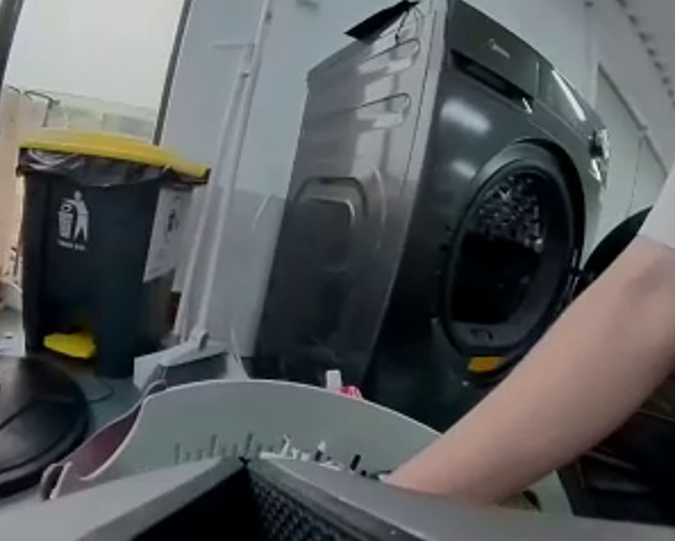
Which has more distance from the camera: point column 151, row 85 or point column 451, row 251?
Answer:
Point column 151, row 85.
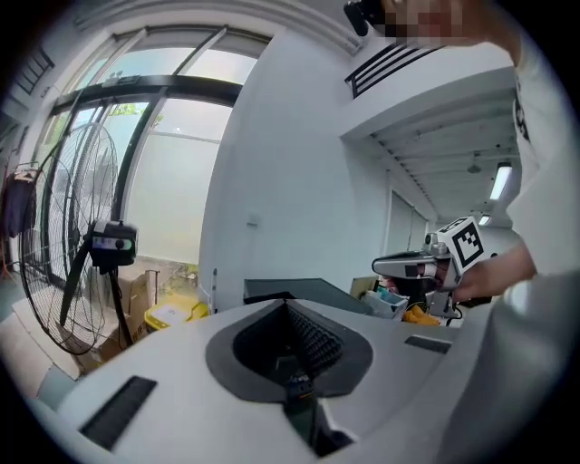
Which has more distance from the camera: point column 355, row 167 or point column 392, row 190?
Answer:
Point column 392, row 190.
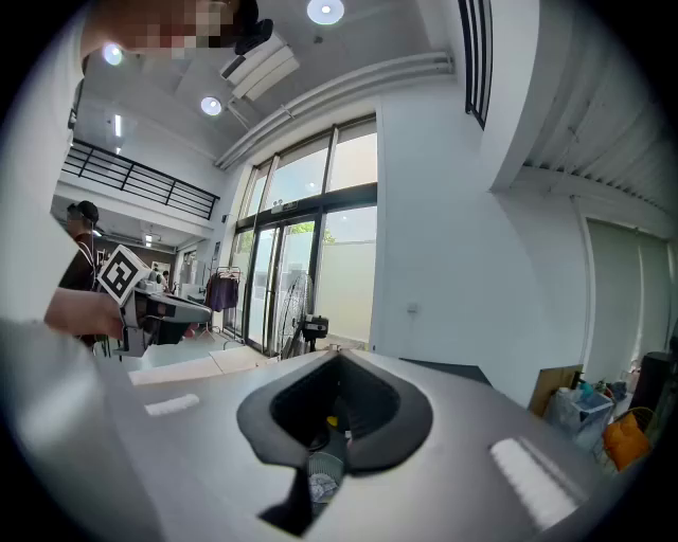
Which has more distance from the camera: point column 421, row 158 or point column 297, row 240?
Answer:
Point column 297, row 240.
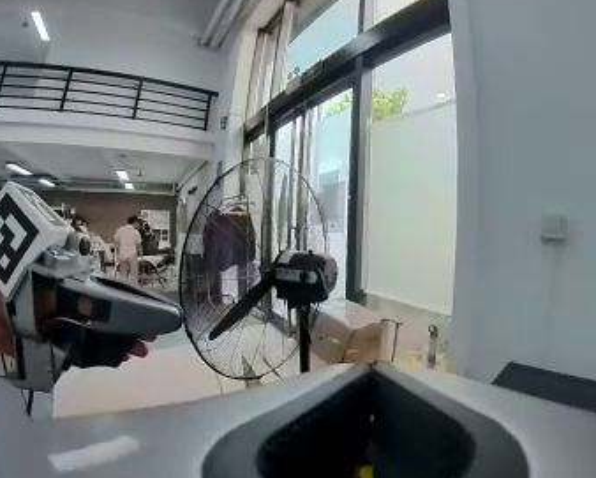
Which has more distance from the camera: point column 328, row 108 or point column 242, row 29?
Answer:
Point column 242, row 29.
